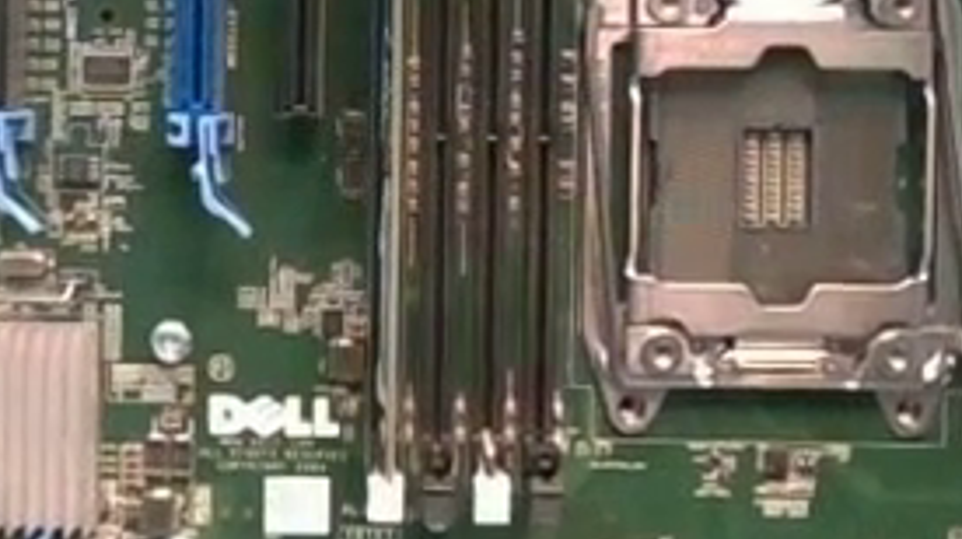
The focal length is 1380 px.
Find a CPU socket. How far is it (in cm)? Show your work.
Position in the image: (771, 169)
Opposite edges: (587, 173), (958, 179)
Size in pixels = sqrt((958 - 587)^2 + (179 - 173)^2) = 371 px
True size ≈ 7.6 cm
Depth = focal length * true size / size in pixels = 1380 * 7.6 / 371 = 28.3 cm
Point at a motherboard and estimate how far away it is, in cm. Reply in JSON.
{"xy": [460, 15], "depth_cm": 27.8}
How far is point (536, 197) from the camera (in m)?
0.277
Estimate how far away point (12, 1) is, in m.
0.275
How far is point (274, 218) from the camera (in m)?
0.281
